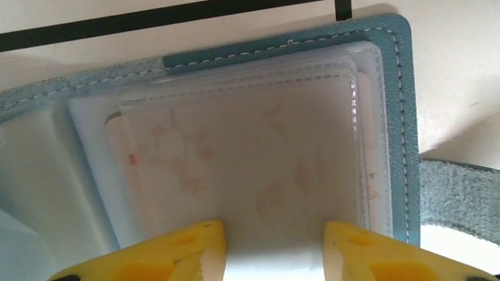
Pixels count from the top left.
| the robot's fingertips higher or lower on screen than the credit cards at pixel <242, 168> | lower |
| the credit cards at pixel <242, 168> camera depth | 0.088 meters |
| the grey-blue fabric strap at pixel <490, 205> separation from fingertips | 0.061 meters |
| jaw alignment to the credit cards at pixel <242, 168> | 0.008 meters left, 0.020 meters up |
